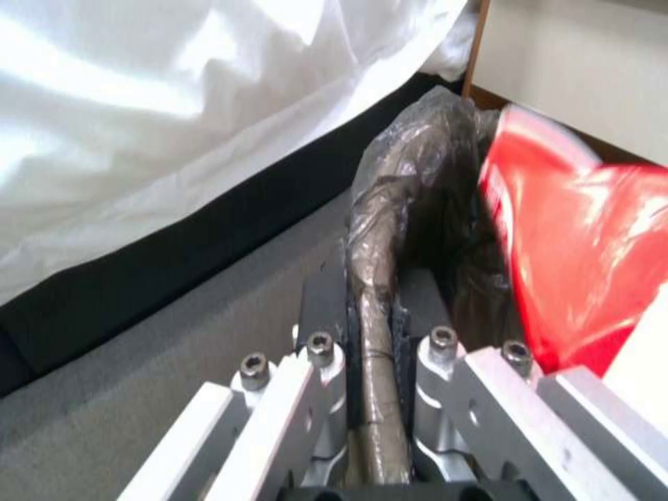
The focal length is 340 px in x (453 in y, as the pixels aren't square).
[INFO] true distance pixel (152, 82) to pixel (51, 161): 2.3 inches
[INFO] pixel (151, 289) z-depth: 12.0 inches
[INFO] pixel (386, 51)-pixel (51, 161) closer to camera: pixel (51, 161)
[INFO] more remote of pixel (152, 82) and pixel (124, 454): pixel (124, 454)
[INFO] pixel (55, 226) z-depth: 7.0 inches
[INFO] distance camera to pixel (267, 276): 15.1 inches
